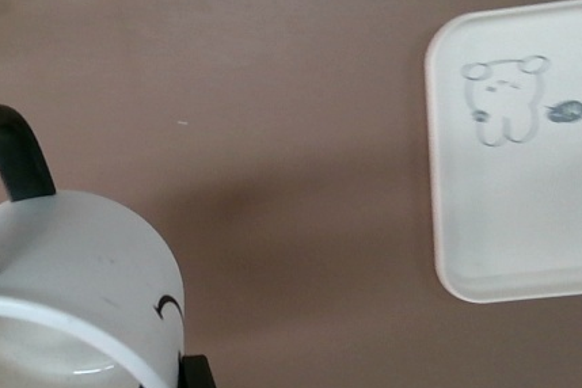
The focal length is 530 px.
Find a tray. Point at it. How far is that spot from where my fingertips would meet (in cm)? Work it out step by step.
Where the fingertips would meet: at (183, 383), depth ≈ 16.4 cm
Tray: at (535, 90), depth ≈ 38.5 cm
Ahead = object depth - fingertip depth = 38.5 - 16.4 = 22.1 cm
Right of the fingertips ≈ 24.6 cm
Down from the fingertips ≈ -13.2 cm
Distance = √(ahead² + right² + down²) = √(22.1² + 24.6² + (-13.2)²) = 35.6 cm
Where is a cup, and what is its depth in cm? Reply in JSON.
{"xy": [44, 338], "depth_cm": 19.7}
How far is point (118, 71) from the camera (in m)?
0.403
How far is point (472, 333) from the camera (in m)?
0.425
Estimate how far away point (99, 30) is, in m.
0.398
